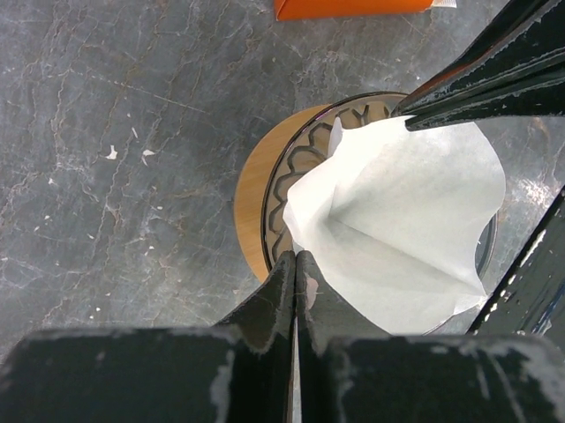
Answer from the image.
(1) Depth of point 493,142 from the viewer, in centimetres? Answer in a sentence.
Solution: In this image, the depth of point 493,142 is roughly 35.0cm.
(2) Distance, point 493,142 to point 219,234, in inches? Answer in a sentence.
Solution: Point 219,234 lies at a distance from point 493,142 of about 10.5in.
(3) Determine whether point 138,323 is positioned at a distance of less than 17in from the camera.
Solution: yes
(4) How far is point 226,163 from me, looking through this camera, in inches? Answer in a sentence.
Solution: Point 226,163 has a depth from the camera of 12.0in.
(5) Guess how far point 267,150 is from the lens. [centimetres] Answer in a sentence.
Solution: The depth of point 267,150 is 20.2cm.
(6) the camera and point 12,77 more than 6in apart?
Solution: yes
